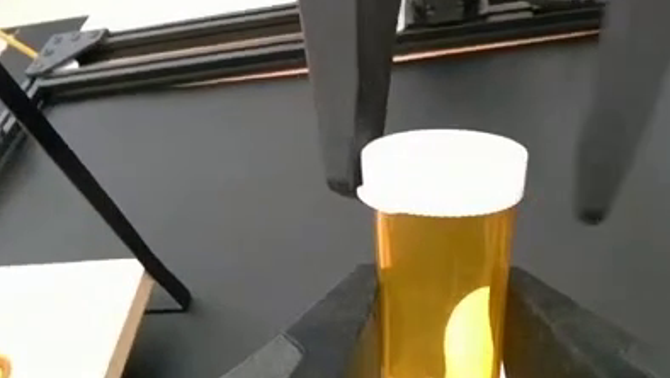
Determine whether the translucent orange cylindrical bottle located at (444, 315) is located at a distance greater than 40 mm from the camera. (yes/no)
yes
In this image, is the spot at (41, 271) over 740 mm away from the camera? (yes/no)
no
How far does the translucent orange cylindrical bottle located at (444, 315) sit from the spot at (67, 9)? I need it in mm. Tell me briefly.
Roughly 3069 mm.
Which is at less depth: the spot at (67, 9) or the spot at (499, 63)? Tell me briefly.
The spot at (499, 63) is closer.
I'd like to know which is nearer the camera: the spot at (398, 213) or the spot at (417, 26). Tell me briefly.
Pretty sure it's the spot at (398, 213).
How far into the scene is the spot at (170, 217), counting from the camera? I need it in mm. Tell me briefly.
387 mm.
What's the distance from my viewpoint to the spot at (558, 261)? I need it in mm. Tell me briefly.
Somewhere near 287 mm.
